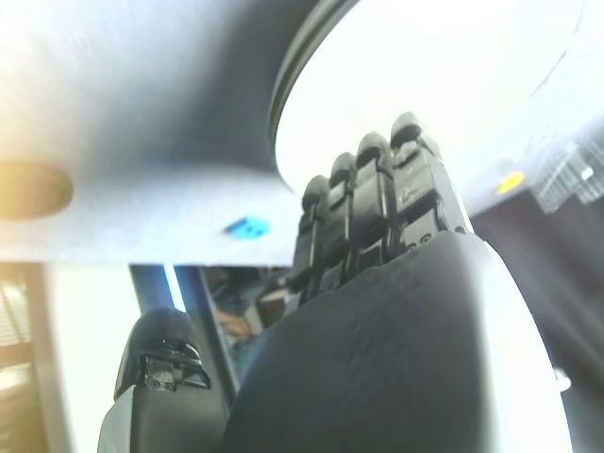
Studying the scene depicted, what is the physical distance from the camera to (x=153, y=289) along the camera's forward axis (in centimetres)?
53.3

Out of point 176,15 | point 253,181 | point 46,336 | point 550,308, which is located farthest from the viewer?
point 550,308

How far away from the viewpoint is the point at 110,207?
207 mm

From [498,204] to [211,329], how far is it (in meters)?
0.827

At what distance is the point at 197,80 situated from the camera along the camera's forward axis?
5.87 inches

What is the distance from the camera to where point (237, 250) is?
0.372 meters

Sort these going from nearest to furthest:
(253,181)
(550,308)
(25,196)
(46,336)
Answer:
(25,196)
(253,181)
(46,336)
(550,308)

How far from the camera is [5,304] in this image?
18.42 inches

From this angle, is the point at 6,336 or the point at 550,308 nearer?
the point at 6,336

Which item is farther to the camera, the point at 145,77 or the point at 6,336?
the point at 6,336

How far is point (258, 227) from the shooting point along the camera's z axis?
0.322 meters

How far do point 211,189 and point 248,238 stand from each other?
104 millimetres

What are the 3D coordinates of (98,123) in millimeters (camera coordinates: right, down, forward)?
(-107, -57, 147)

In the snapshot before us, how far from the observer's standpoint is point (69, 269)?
18.94 inches

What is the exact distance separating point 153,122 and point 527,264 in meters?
0.978

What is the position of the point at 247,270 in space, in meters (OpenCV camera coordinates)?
(-0.365, 0.142, 1.500)

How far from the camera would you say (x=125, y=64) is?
12.8 cm

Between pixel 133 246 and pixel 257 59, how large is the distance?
0.635 ft

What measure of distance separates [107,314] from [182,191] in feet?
1.237

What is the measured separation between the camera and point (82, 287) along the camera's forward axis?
48.0 centimetres

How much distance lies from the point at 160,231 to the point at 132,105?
0.136 metres

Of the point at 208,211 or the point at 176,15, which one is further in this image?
the point at 208,211

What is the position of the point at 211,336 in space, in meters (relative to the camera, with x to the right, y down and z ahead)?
(-0.207, 0.177, 0.578)
